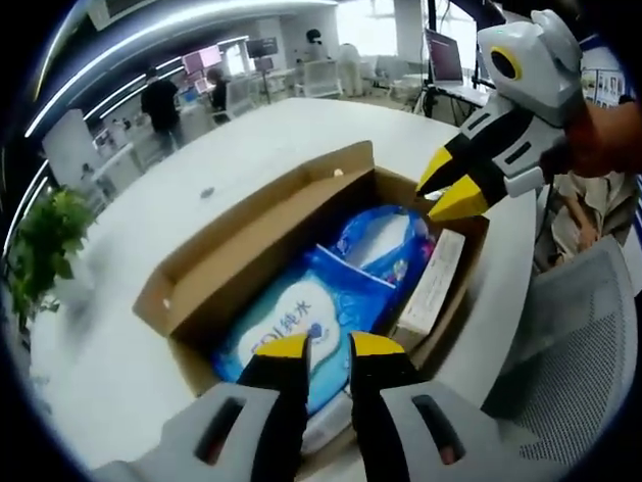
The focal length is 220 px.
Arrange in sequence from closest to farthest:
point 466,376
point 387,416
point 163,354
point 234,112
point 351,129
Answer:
point 387,416 < point 466,376 < point 163,354 < point 351,129 < point 234,112

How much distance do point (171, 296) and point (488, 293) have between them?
1.324 feet

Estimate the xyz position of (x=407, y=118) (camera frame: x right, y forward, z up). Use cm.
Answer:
(28.6, 59.5, 40.9)

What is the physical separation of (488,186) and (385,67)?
4.765m

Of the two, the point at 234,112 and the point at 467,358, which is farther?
the point at 234,112

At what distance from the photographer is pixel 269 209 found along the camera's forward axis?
0.341 metres

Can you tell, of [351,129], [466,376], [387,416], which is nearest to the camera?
[387,416]

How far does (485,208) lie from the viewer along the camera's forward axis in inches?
4.70

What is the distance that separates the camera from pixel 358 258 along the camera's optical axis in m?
0.216

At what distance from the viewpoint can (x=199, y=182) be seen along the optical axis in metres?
0.489

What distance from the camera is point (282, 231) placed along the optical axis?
0.653ft

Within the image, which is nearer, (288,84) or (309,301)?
(309,301)

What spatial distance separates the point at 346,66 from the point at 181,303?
15.075 feet

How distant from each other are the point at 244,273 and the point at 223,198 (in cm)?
29.5

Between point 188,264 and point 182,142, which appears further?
point 182,142

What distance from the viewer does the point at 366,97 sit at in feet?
10.995

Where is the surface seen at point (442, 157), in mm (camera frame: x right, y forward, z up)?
(102, 151, 70)

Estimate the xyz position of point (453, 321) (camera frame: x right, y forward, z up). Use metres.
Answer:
(0.149, 0.198, -0.092)

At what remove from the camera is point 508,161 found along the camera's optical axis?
3.81 inches

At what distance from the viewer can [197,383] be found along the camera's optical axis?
0.117 m

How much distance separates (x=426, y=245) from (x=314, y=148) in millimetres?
380

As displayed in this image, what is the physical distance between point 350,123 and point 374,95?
3.909 m

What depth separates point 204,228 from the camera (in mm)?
286
